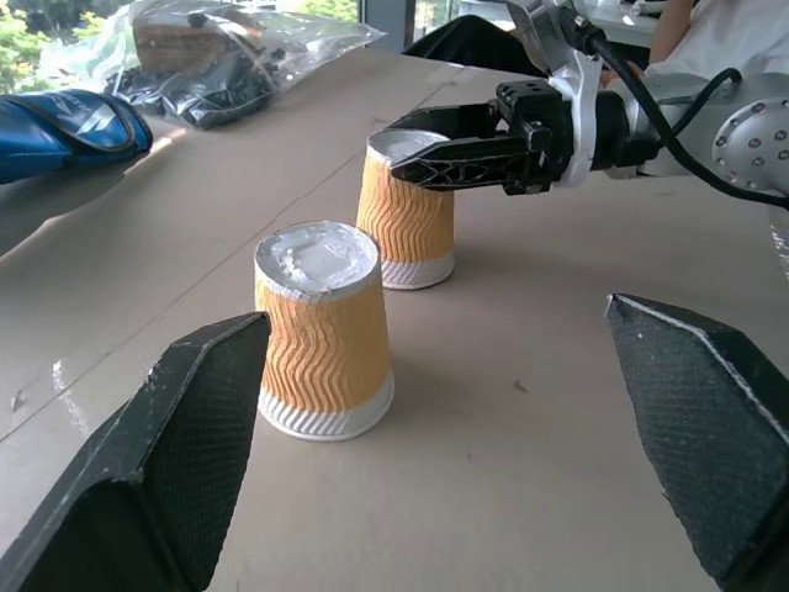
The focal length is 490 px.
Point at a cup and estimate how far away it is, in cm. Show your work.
Position in the image: (327, 389)
Opposite edges: (320, 222), (327, 440)
Size in pixels = √((327 − 320)² + (440 − 222)²) = 218 px
Actual size ≈ 10.2 cm
Depth = focal length × actual size ÷ size in pixels = 490 × 10.2 ÷ 218 = 22.9 cm
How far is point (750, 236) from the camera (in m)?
0.38
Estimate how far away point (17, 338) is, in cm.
27.3
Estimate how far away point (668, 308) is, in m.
0.09
